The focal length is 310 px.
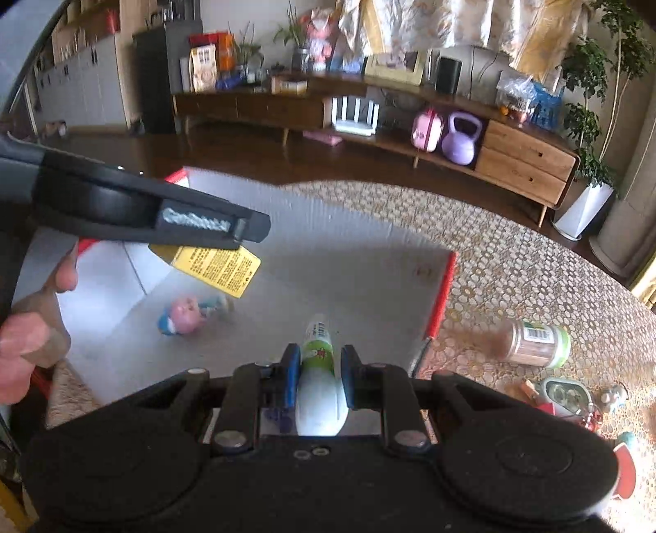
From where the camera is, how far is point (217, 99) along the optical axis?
1635 mm

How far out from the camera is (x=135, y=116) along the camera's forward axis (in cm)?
205.5

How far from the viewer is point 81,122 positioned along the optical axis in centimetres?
227.2

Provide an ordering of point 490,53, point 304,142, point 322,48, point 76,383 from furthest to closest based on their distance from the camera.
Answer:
1. point 304,142
2. point 322,48
3. point 490,53
4. point 76,383

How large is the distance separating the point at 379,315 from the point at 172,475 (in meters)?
0.263

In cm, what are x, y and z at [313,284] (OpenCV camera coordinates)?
(-0.9, 0.5, 30.9)

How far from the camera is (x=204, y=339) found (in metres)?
0.271

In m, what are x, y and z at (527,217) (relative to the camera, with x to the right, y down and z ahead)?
(1.132, -0.344, 1.392)

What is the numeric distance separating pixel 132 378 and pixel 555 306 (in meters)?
0.504

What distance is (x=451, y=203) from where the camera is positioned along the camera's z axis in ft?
1.548

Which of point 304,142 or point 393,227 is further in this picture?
point 304,142

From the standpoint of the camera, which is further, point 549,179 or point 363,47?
point 363,47

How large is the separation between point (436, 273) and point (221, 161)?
1694mm

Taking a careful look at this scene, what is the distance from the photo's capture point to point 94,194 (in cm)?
6.3

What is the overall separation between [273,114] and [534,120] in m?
1.505

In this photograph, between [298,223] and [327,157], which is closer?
[298,223]

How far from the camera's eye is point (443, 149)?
138.7 cm

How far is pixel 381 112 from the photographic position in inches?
64.07

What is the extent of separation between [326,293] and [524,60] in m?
1.654

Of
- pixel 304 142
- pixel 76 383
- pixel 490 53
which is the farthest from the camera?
pixel 304 142

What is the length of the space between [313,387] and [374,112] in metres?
1.723

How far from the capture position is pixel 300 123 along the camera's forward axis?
1.574 m

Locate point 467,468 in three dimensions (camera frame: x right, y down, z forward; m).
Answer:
(0.027, 0.035, 0.045)
